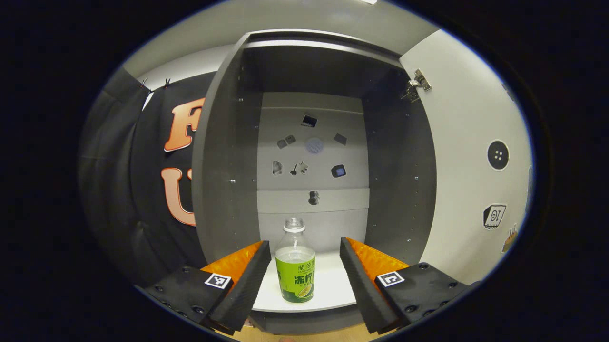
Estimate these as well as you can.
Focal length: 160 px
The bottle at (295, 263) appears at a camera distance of 0.177 meters.
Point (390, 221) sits 0.337 meters from the camera.
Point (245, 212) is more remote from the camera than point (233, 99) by 0.091 meters.
